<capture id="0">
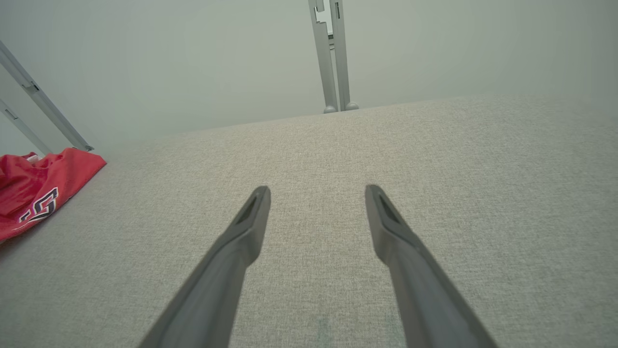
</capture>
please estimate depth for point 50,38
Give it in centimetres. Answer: I'd say 67.6 centimetres.
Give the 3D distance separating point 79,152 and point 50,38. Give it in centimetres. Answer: It comes to 58.6 centimetres.
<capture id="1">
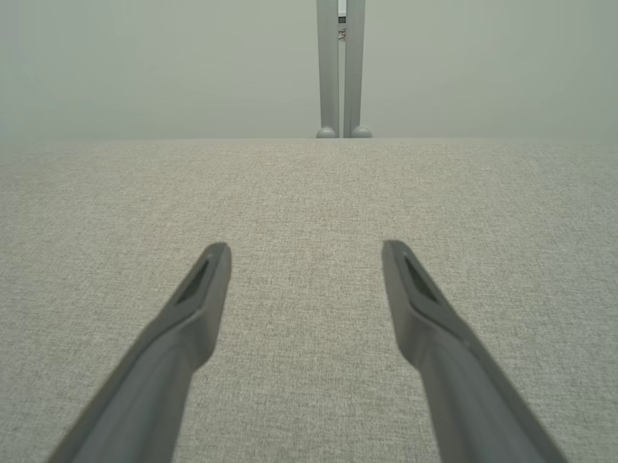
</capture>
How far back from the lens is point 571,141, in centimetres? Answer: Approximately 42.7 centimetres.
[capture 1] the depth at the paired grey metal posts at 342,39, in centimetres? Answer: The camera is 66.8 centimetres from the paired grey metal posts at 342,39.
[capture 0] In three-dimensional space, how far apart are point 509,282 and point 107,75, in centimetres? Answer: Roughly 105.9 centimetres.
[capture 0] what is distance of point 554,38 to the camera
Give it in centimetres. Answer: That's 56.9 centimetres.
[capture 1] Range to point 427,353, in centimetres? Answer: Approximately 8.1 centimetres.
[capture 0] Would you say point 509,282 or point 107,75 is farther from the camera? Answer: Point 107,75 is further.
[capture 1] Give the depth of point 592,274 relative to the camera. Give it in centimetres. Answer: About 26.1 centimetres from the camera.
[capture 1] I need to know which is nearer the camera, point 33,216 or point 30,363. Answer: Point 30,363 is the nearer one.
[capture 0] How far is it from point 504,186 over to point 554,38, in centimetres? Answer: I get 65.3 centimetres.
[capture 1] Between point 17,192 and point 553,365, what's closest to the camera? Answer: Point 553,365 is closer to the camera.
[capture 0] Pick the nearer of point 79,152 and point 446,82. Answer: That would be point 79,152.
